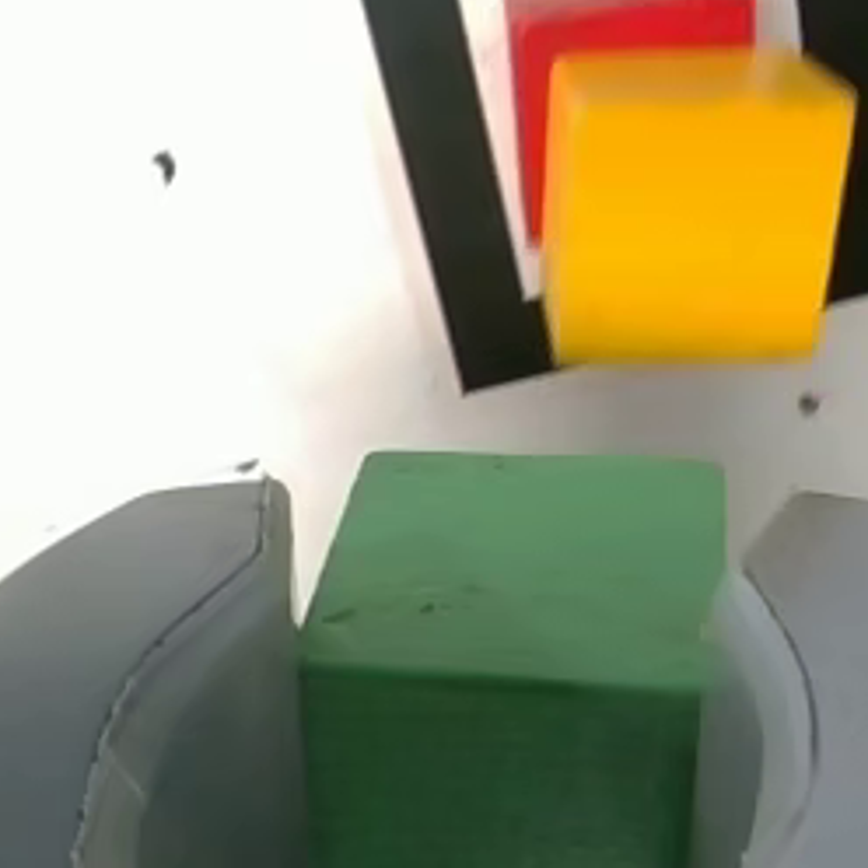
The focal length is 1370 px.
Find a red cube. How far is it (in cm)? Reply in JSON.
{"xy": [701, 1], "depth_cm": 22.4}
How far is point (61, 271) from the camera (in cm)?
29.9
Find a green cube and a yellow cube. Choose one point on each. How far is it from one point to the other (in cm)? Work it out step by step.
Green cube: at (453, 796), depth ≈ 12.2 cm
Yellow cube: at (694, 159), depth ≈ 19.9 cm
Offset in the image plane ≈ 9.4 cm
Depth offset = 19.9 - 12.2 = 7.7 cm
Straight-line distance = √(offset in the image plane² + depth offset²) = √(9.4² + 7.7²) = 12.2 cm
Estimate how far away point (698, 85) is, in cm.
20.5
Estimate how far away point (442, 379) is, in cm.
30.5
